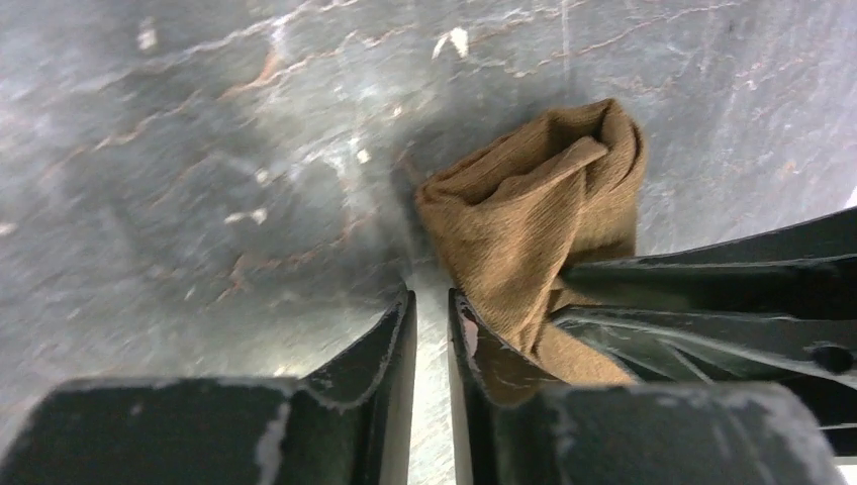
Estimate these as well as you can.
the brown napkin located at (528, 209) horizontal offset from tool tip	right: 3.0 centimeters
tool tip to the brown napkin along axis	1.1 centimeters
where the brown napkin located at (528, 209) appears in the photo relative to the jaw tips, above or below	above
